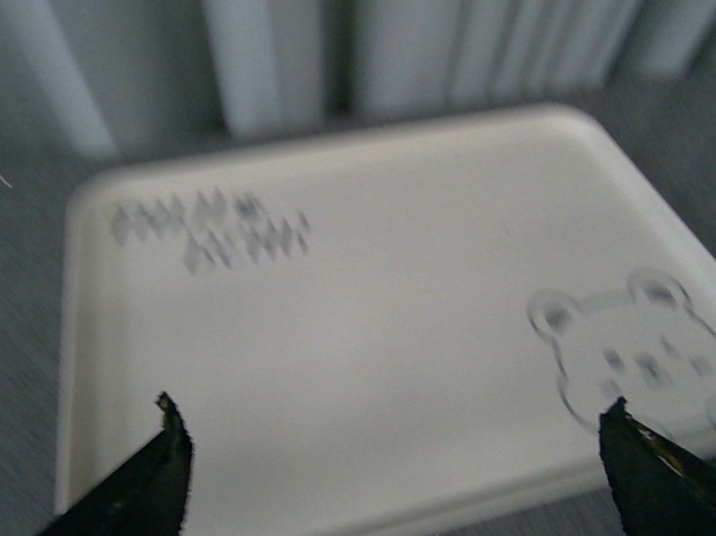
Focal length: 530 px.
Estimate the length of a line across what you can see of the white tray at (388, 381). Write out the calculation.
Physical size ≈ 39.5 cm
Opposite edges: (61, 410), (694, 239)
Size in the image = √((694 − 61)² + (410 − 239)²) = 656 px
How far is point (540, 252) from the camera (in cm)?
34.8
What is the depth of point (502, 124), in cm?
41.7
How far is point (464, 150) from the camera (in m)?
0.413
